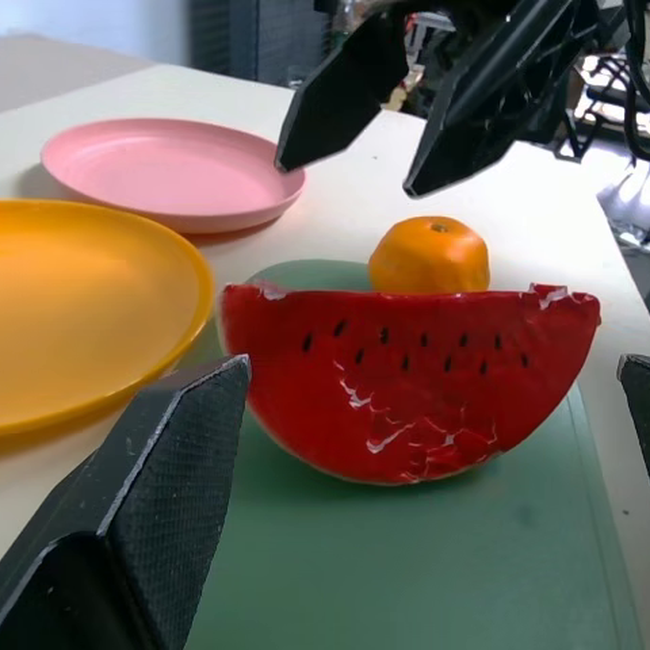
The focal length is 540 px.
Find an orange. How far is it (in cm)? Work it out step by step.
Pixel: (429, 253)
Opposite edges: (373, 255), (486, 255)
Size in the image = 486 − 373 = 113 px
True size ≈ 6.8 cm
Depth = focal length × true size / size in the image = 540 × 6.8 / 113 = 32.5 cm
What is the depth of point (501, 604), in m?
0.195
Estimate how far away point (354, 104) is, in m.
0.209
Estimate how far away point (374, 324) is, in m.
0.205
